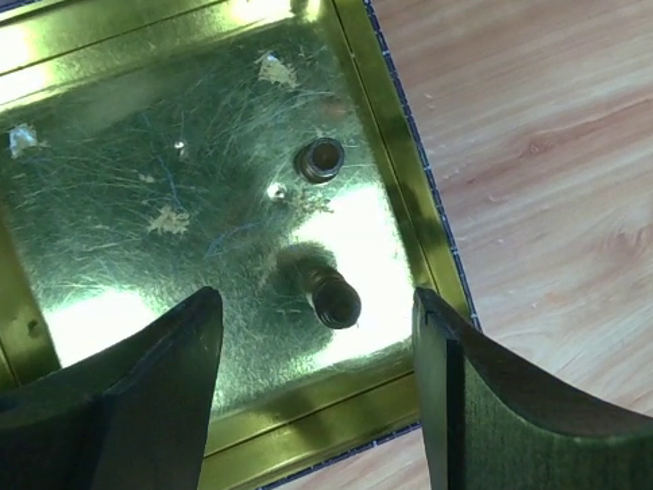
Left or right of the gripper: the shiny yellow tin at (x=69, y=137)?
Left.

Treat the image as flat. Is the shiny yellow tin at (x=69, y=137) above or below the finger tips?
Above.

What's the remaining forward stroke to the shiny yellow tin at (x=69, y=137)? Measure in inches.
Roughly 3.6 inches.

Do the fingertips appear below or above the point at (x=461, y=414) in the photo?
Above.

